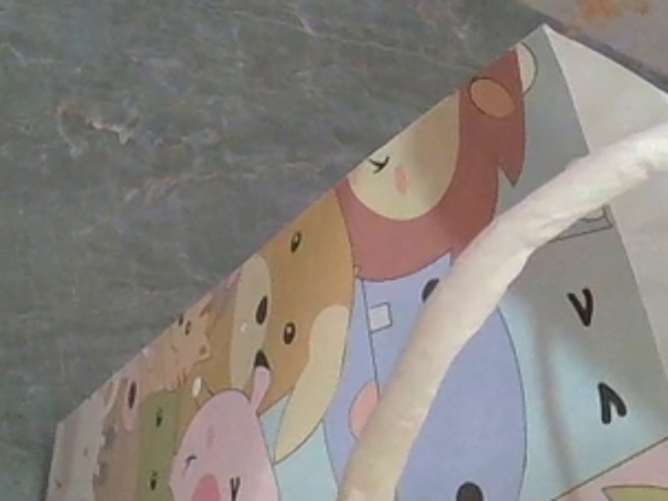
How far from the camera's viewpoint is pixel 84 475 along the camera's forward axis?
0.29 metres

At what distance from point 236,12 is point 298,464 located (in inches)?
14.53

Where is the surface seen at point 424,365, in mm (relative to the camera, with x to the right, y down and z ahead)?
(8, 10, 72)

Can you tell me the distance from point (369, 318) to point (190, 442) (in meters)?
0.08

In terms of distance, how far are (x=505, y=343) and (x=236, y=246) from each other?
11.74 inches

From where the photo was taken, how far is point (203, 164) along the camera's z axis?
43.8 centimetres

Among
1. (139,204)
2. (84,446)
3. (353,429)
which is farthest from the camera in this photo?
(139,204)

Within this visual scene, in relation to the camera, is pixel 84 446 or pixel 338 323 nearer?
pixel 338 323

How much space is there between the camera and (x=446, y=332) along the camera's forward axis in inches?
2.83

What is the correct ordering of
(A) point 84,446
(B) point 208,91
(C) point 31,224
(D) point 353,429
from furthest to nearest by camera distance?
(B) point 208,91
(C) point 31,224
(A) point 84,446
(D) point 353,429

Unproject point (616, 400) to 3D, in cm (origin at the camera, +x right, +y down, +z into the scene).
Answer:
(4.0, 2.2, 12.3)

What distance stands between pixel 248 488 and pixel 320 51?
14.22 inches

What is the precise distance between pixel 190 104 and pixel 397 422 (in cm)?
39.6

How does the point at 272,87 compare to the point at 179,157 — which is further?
the point at 272,87

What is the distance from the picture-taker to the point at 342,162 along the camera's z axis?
0.47m

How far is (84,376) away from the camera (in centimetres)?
36.8

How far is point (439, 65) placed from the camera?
1.762 feet

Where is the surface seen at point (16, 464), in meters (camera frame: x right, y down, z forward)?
(-0.127, 0.086, 0.342)

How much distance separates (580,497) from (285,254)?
0.297 feet

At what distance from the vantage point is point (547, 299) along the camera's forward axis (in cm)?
13.5

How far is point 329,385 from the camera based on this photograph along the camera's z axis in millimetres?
163

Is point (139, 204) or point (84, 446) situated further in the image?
point (139, 204)

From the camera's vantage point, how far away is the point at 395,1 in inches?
21.46
